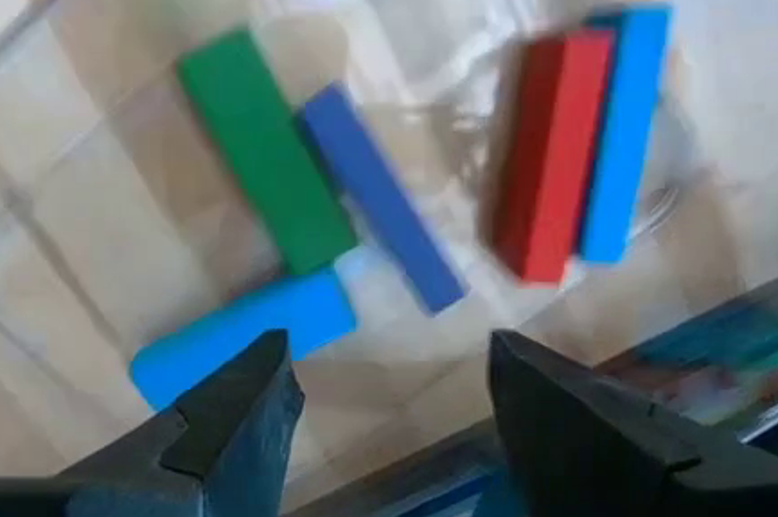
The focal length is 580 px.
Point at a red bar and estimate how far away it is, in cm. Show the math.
Location: (552, 149)
Opposite edges: (525, 279), (573, 30)
Size in pixels = sqrt((573 - 525)**2 + (279 - 30)**2) = 254 px
Real size ~ 7.3 cm
Depth = focal length * real size / size in pixels = 580 * 7.3 / 254 = 16.7 cm
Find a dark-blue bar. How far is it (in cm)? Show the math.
Location: (381, 200)
Opposite edges: (316, 98), (447, 306)
Size in pixels = sqrt((447 - 316)**2 + (306 - 98)**2) = 246 px
Real size ~ 7.4 cm
Depth = focal length * real size / size in pixels = 580 * 7.4 / 246 = 17.4 cm
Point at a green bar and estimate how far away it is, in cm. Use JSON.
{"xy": [266, 149], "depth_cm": 16.7}
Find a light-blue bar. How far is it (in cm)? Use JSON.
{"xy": [624, 105], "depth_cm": 16.4}
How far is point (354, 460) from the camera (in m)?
0.23
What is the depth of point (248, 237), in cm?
19.5
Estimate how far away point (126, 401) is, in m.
0.21
